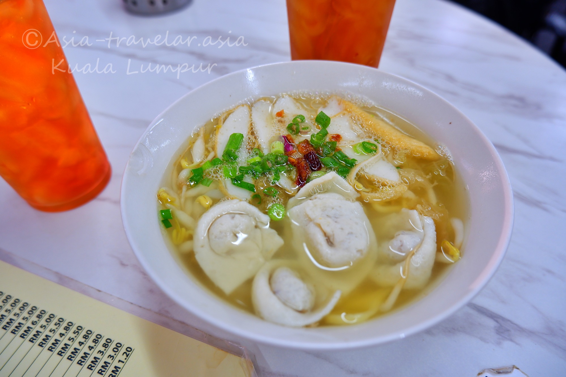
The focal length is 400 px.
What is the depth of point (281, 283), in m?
0.189
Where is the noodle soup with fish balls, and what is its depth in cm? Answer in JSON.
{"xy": [314, 210], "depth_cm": 21.2}
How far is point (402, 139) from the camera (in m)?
0.249
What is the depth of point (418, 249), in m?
0.202
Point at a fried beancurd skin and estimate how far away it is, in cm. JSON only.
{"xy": [391, 133], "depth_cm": 25.4}
